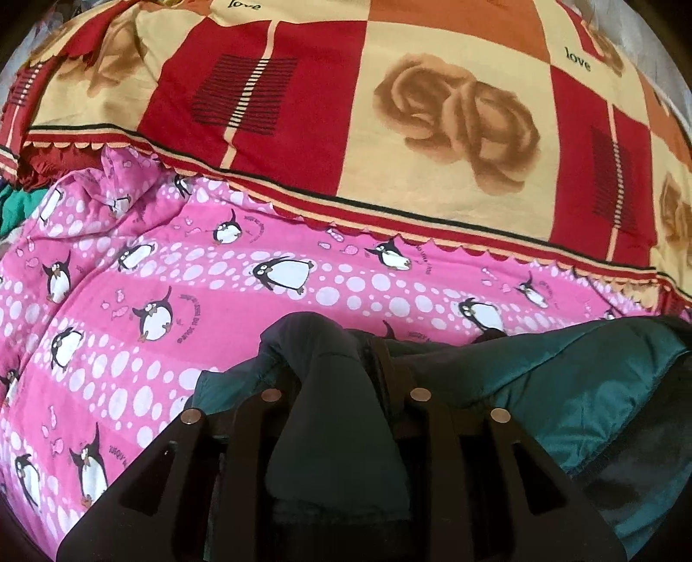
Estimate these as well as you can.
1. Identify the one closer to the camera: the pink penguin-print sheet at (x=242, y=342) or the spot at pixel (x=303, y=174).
the pink penguin-print sheet at (x=242, y=342)
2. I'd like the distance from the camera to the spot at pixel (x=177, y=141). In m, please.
The depth is 0.243 metres.
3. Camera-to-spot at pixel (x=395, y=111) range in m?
Close to 0.253 metres.
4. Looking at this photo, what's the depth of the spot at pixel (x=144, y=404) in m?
Looks like 0.122 metres.
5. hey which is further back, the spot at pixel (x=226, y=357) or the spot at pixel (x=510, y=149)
The spot at pixel (x=510, y=149) is more distant.
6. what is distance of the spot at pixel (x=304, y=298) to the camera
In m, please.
About 0.215 metres.
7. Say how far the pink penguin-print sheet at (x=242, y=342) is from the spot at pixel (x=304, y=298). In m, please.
Roughly 0.065 metres.
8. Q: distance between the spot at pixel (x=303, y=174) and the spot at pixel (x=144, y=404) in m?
My estimate is 0.265 metres.
